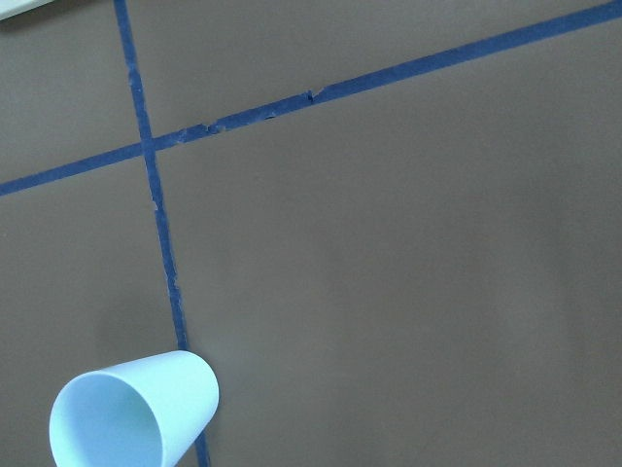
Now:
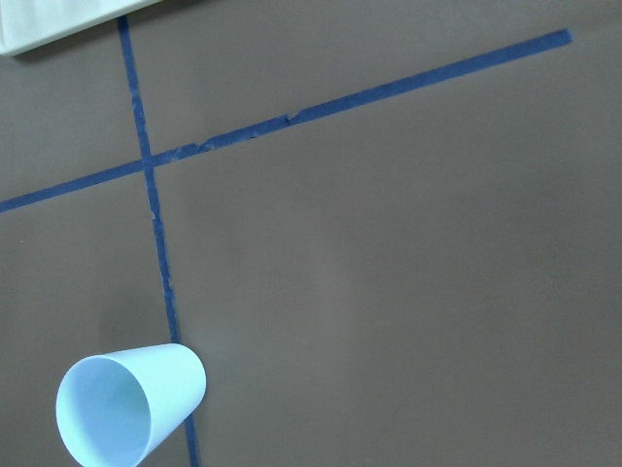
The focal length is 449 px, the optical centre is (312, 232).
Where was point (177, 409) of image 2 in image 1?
[189, 428]
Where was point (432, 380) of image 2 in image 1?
[478, 393]
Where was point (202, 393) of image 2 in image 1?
[214, 406]
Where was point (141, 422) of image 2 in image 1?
[146, 439]
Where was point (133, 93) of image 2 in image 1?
[130, 67]
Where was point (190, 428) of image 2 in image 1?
[201, 443]
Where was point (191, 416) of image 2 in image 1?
[204, 432]
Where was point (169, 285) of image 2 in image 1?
[175, 285]
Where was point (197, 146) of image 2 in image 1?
[206, 127]
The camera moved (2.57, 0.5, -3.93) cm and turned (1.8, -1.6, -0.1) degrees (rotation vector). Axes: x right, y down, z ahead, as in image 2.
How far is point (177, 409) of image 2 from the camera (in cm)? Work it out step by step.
Same point in image 1: (189, 428)
Lens distortion: small
Without the rotation = (189, 428) rotated by (-1.8, 1.6, 0.1) degrees = (200, 443)
Disparity in y = 443 - 409 = 34 px
Pixels from centre = 443 - 232 = 211 px
Depth = (focal length * move down - pixels from centre * move ahead) / disparity = (449 * 0.5 - 211 * (-3.93)) / 34 = (224.5 - (-829.23)) / 34 = 1053.73 / 34 = 31.0 cm
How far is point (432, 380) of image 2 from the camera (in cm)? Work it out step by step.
Same point in image 1: (478, 393)
Lens distortion: small
Without the rotation = (478, 393) rotated by (-1.8, 1.6, 0.1) degrees = (494, 411)
Disparity in x = 494 - 432 = 62 px
Pixels from centre = 494 - 312 = 182 px
Depth = (focal length * move right - pixels from centre * move ahead) / disparity = (449 * 2.57 - 182 * (-3.93)) / 62 = (1153.93 - (-715.26)) / 62 = 1869.19 / 62 = 30.1 cm
